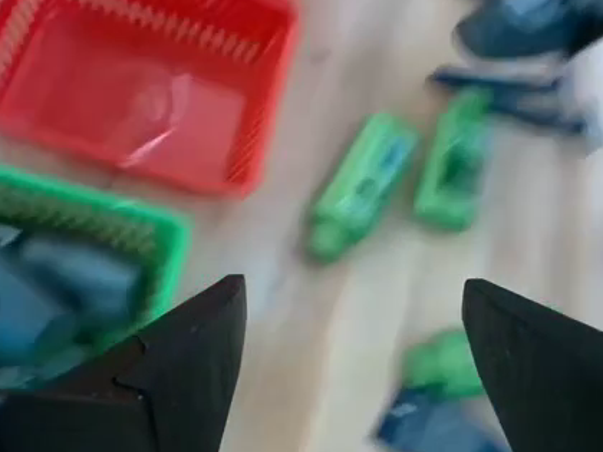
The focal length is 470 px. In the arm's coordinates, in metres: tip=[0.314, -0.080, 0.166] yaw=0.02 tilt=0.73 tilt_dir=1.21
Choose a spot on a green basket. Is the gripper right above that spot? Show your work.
Green basket: at (68, 226)
Spot straight below the gripper: (241, 337)
Error right in the image ≈ -0.087 m
Error up in the image ≈ 0.045 m
Image right, in the arm's axes = (cos(yaw), sin(yaw)) = (cos(0.02), sin(0.02)) = (1.000, 0.020)
Image up, in the arm's axes = (-sin(yaw), cos(yaw)) = (-0.020, 1.000)
Move = error right × image right + error up × image up = -0.087 × (1.000, 0.020) + 0.045 × (-0.020, 1.000) = (-0.088, 0.043) m
New position = tip + move = (0.314, -0.080) + (-0.088, 0.043) = (0.226, -0.037) m
Length of the move = √((-0.088)² + 0.043²) = 0.098 m
Lined up (within 0.02 m)? 0.098 ≥ 0.02, so no
